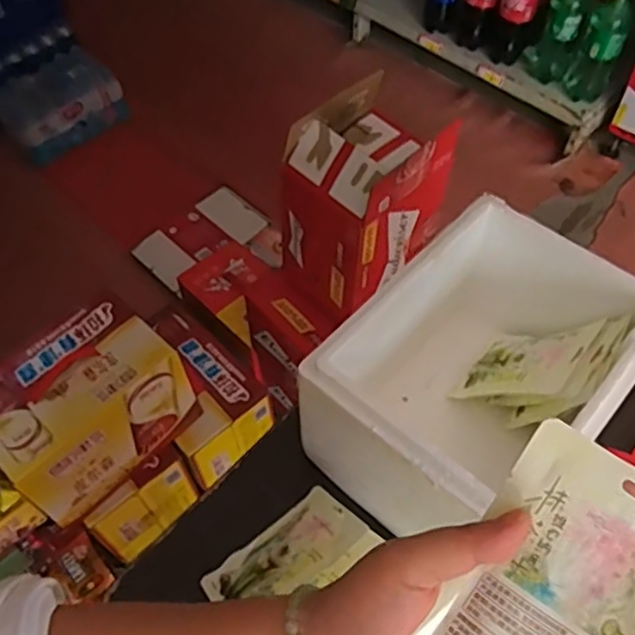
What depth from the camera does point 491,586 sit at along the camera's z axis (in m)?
0.274

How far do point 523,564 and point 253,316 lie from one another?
1.004 metres

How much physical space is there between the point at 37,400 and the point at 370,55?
1719 mm

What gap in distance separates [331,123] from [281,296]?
318mm

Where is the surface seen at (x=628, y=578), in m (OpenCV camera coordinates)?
(0.128, 0.108, 0.269)

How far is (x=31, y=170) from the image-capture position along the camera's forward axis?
1.740 meters

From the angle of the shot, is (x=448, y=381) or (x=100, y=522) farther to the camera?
(x=100, y=522)

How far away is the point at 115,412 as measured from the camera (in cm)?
86.9

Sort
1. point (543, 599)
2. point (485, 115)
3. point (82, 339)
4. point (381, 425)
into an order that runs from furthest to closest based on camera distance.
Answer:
point (485, 115), point (82, 339), point (381, 425), point (543, 599)

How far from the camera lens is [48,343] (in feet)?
2.958

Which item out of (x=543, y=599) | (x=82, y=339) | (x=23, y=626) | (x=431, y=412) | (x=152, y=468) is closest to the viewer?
(x=543, y=599)

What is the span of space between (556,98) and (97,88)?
128.8 cm

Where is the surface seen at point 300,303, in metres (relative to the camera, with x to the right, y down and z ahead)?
(-0.030, -0.023, 1.130)

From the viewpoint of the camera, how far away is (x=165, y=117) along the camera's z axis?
199.0cm

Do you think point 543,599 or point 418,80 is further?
point 418,80

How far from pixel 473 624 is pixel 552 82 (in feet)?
5.959

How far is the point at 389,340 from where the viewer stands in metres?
0.622

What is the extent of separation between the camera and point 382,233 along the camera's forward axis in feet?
3.121

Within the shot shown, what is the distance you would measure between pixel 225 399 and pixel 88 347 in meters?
0.260

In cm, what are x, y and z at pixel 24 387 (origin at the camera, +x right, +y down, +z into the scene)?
(-40.1, 9.5, 87.9)

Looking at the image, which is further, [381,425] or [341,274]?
[341,274]

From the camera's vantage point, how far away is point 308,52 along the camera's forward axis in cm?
225.4

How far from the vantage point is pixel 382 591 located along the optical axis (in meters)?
0.267
